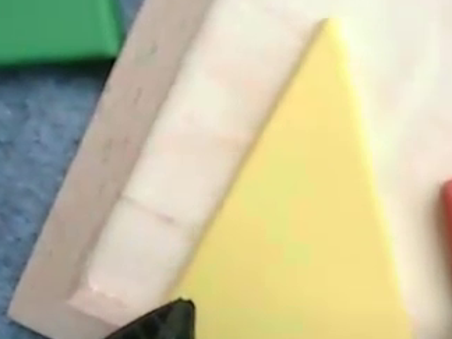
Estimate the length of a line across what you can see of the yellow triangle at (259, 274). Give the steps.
Physical span ≈ 4.3 cm
Endpoints: (173, 294), (390, 246)
Apparent span = √((390 - 173)² + (294 - 246)²) = 222 px
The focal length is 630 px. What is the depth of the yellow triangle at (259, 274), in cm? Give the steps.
Distance from the camera = focal length · physical span / apparent span = 630 · 4.3 / 222 = 12.2 cm
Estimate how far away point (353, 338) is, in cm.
12.7
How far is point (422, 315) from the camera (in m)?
0.127
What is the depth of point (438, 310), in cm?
12.6
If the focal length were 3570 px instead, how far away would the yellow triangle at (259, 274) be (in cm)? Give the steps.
Distance from the camera = focal length · physical span / apparent span = 3570 · 4.3 / 222 = 69.1 cm
